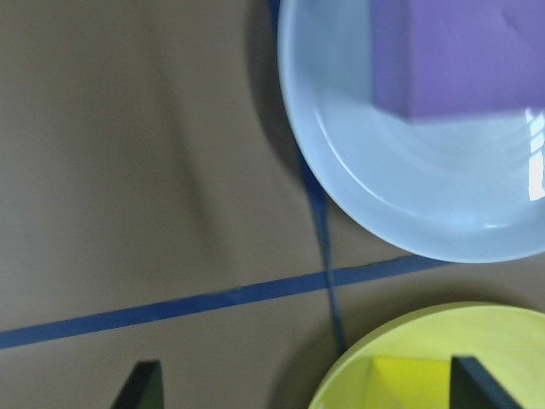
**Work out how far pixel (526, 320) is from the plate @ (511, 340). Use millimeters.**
17mm

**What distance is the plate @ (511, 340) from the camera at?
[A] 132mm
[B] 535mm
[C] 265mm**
C

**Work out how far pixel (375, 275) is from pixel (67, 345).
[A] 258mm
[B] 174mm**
B

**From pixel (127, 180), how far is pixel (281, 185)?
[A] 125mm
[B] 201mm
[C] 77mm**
C

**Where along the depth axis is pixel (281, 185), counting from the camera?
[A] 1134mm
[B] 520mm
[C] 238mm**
C

